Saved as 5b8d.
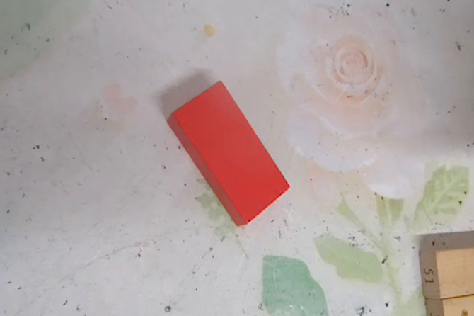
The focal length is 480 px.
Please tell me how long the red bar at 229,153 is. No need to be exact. 59 mm
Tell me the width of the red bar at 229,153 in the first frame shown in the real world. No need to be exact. 33 mm
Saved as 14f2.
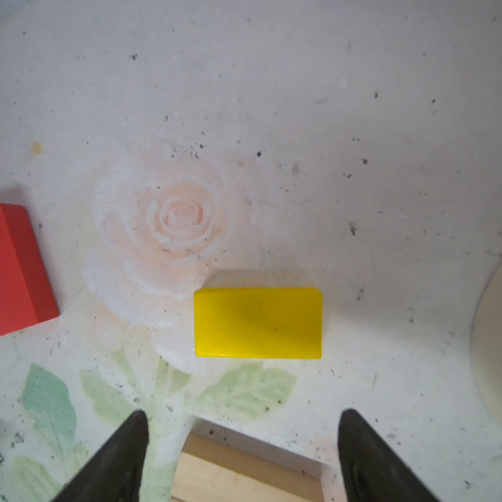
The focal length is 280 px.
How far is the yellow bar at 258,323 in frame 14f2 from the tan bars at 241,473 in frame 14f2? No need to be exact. 72 mm
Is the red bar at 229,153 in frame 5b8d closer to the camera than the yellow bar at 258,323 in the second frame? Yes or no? No
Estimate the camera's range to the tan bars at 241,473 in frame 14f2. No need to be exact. 141 mm
